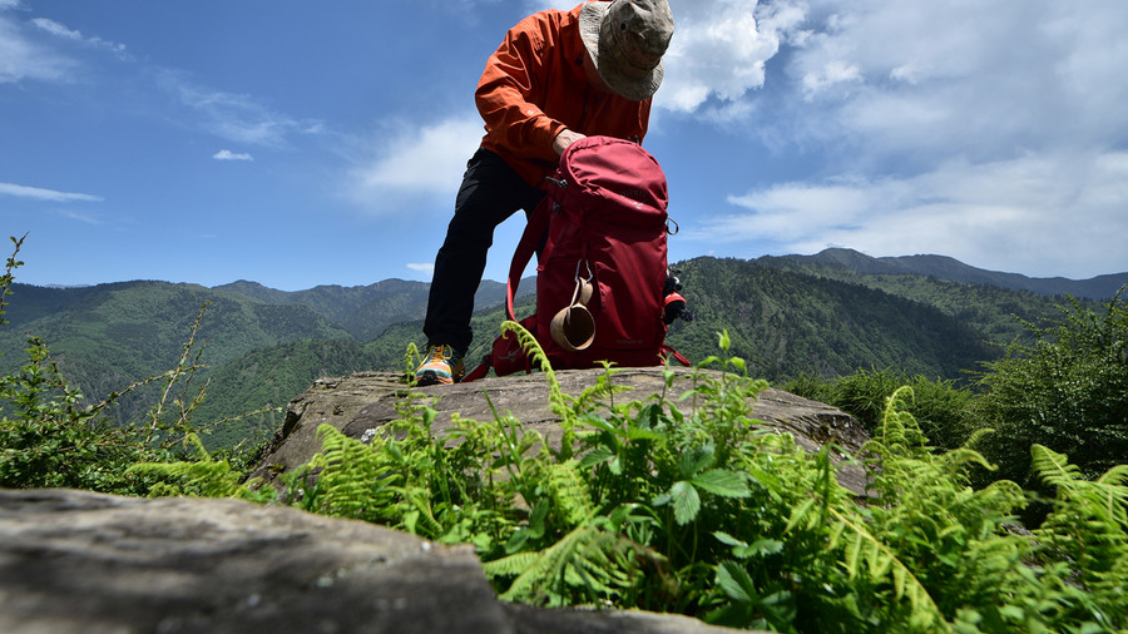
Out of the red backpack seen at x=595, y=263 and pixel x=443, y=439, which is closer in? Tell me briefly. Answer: Pixel x=443, y=439, it seems.
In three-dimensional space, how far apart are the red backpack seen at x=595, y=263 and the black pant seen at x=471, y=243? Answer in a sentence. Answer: It's about 1.4 feet.
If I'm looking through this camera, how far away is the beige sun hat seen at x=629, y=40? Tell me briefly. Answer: Estimated at 6.0 feet.
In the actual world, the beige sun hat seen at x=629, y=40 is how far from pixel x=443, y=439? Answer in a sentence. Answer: I'd say 4.6 feet.
